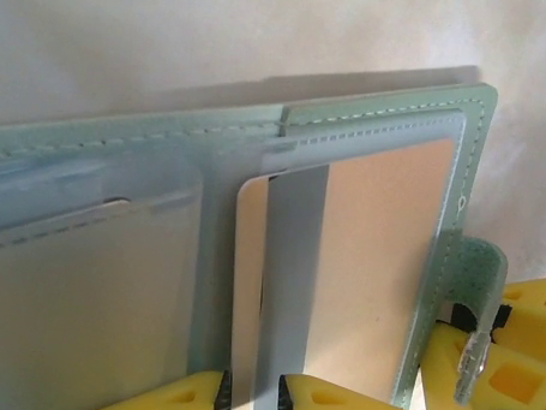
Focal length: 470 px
> Next: the holder at pixel [57, 171] or the card at pixel [381, 266], which is closer to the camera?
(a) the holder (b) the card
(a) the holder
> distance the card at pixel [381, 266] and the holder at pixel [57, 171]
(a) 7.4 cm (b) 11.5 cm
(a) 7.4 cm
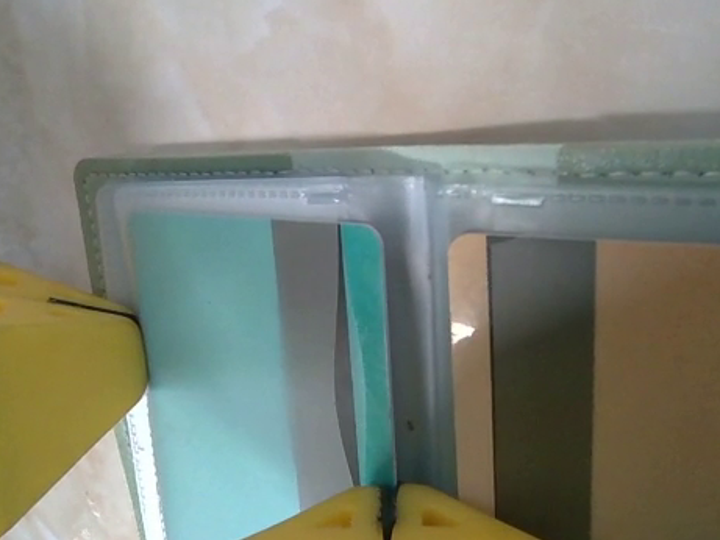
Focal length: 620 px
> Next: pixel [7, 444] or the card holder at pixel [667, 164], which is closer to the camera?
(a) the card holder at pixel [667, 164] (b) pixel [7, 444]
(a) the card holder at pixel [667, 164]
> distance pixel [356, 362] and pixel [313, 50]
(a) 7.4 cm (b) 4.6 cm (c) 11.9 cm (d) 19.2 cm
(b) 4.6 cm
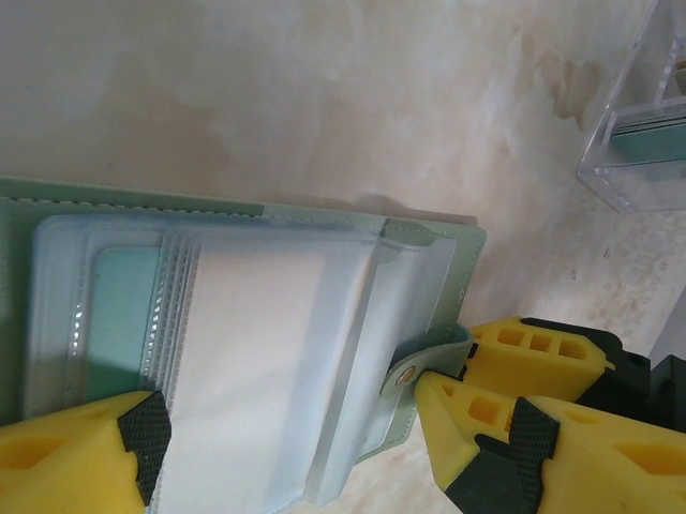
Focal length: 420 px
> Next: the card holder at pixel [429, 241] or the teal-green card at pixel [118, 311], which is closer to the camera?
(a) the card holder (b) the teal-green card
(b) the teal-green card
> distance the card holder at pixel [429, 241] and the teal-green card at pixel [118, 311]
(a) 9.8 cm (b) 6.4 cm (c) 15.0 cm
(a) 9.8 cm
